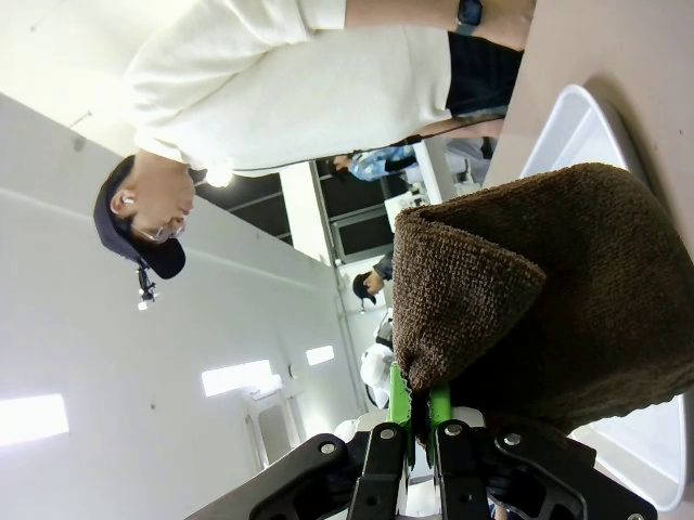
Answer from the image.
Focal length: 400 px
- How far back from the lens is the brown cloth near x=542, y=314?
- Approx. 0.119m
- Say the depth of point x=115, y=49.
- Approx. 2.465m
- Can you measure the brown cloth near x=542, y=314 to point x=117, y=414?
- Approx. 2.131m
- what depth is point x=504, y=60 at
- Approx. 0.570m
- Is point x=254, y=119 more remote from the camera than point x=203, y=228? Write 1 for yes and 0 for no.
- 0
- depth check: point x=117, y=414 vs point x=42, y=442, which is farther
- Point x=117, y=414
